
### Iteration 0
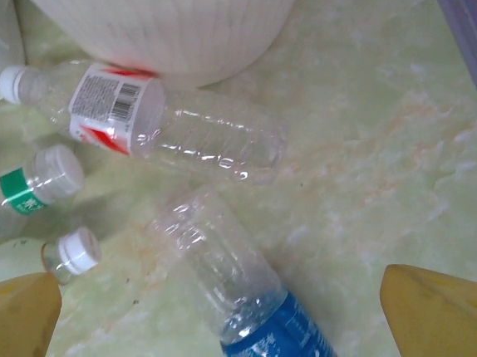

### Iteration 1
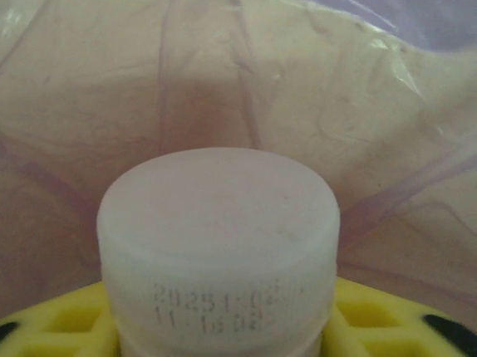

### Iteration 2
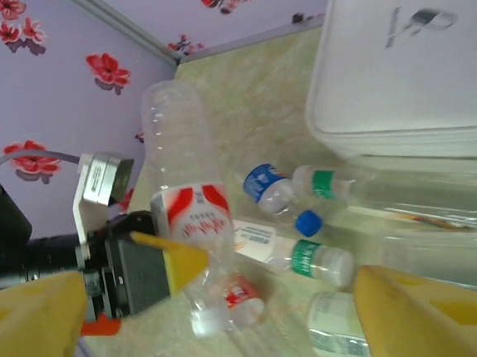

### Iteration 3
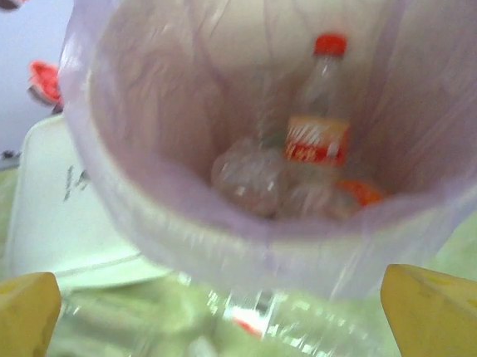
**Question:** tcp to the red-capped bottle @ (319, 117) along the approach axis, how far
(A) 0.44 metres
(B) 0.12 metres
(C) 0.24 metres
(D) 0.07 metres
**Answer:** C

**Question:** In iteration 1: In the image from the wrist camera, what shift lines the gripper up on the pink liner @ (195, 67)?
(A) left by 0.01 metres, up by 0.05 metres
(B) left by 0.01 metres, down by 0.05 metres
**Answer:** A

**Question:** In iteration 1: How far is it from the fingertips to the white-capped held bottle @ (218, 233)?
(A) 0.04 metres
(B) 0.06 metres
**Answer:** A

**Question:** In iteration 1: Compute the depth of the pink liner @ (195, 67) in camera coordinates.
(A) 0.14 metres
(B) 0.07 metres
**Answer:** A

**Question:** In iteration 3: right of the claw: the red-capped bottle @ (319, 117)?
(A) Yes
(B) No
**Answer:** A

